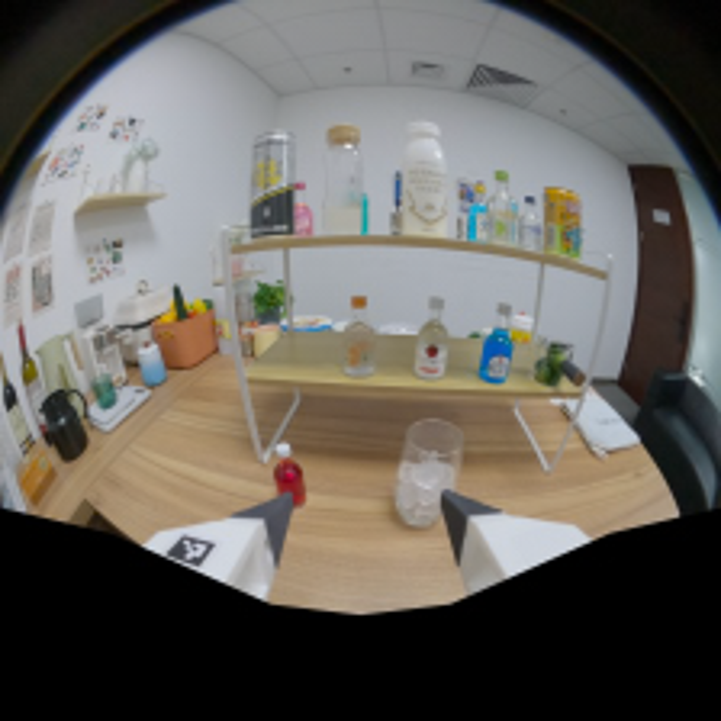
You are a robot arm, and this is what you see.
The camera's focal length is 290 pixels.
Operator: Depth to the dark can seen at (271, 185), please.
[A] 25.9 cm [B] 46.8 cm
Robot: A
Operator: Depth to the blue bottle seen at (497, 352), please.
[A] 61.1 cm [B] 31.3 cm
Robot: B
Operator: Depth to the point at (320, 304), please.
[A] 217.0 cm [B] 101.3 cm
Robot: A
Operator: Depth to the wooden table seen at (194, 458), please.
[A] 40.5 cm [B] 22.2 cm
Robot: A
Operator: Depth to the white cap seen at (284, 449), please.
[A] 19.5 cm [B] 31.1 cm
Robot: B
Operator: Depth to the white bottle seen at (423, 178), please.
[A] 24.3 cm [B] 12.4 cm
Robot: A
